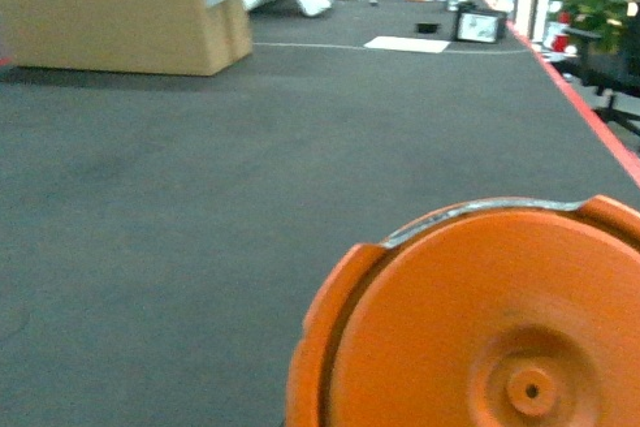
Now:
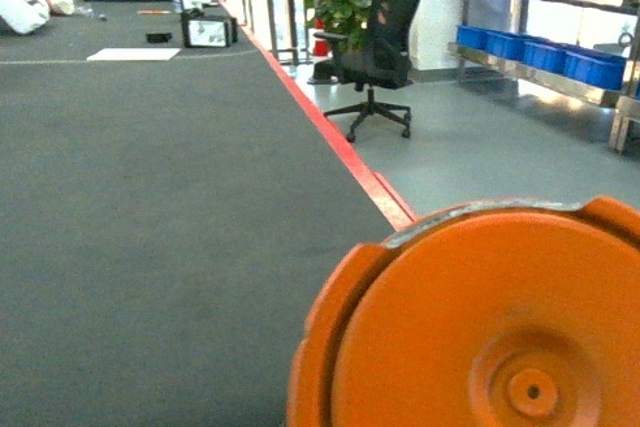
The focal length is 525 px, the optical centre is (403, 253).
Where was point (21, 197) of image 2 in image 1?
[320, 195]
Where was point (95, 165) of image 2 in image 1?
[384, 169]
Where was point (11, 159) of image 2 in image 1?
[308, 149]
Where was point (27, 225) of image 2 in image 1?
[328, 232]
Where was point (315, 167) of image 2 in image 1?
hidden
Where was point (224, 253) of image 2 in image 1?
hidden
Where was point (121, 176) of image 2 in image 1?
[410, 186]
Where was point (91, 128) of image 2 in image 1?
[375, 123]
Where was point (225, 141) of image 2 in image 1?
[511, 159]
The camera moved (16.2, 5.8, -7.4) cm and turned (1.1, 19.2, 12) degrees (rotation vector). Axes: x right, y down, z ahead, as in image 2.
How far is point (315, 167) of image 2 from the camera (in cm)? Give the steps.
Same point in image 1: hidden, so can't triangulate
Depth ≈ 78.9 cm
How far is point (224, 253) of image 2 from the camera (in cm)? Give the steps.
Same point in image 1: hidden, so can't triangulate
Depth ≈ 56.7 cm
